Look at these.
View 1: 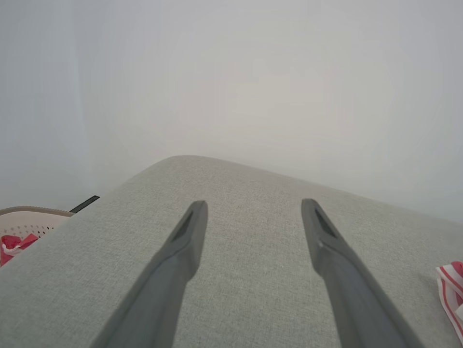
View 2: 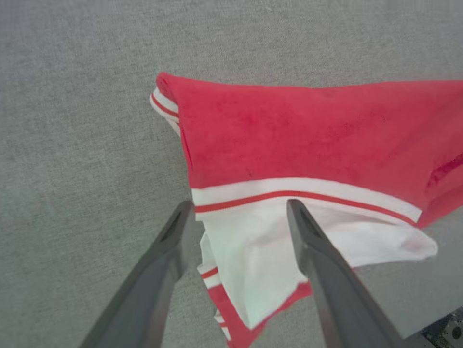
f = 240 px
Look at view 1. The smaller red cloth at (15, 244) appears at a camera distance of 24.3 in.
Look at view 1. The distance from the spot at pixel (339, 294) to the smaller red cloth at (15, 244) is 31.4 in.
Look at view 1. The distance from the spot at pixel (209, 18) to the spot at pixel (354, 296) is 24.1 in.
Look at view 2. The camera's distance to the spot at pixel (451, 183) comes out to 7.9 in.
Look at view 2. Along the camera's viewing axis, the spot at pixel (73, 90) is 6.3 in out.
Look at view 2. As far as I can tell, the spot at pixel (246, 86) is 6.6 in from the camera.
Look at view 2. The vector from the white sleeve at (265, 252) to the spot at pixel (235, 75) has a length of 5.2 in.
